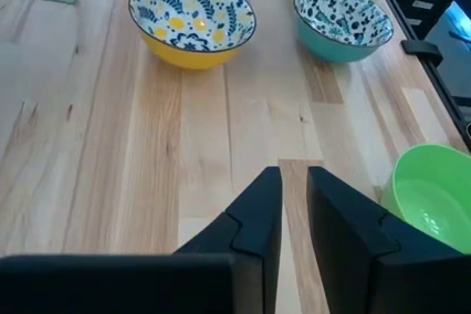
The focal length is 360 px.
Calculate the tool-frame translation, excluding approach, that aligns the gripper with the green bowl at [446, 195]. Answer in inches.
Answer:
Right: 7 in, down: 5 in
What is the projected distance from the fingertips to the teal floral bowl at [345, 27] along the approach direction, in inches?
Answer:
15 in
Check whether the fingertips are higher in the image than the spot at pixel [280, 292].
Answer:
Yes
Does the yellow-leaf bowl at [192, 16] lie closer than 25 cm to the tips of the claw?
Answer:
No
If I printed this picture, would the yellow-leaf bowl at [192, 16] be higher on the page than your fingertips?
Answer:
Yes
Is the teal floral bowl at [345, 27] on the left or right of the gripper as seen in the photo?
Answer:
Right
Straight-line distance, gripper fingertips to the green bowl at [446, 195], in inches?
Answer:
11 in
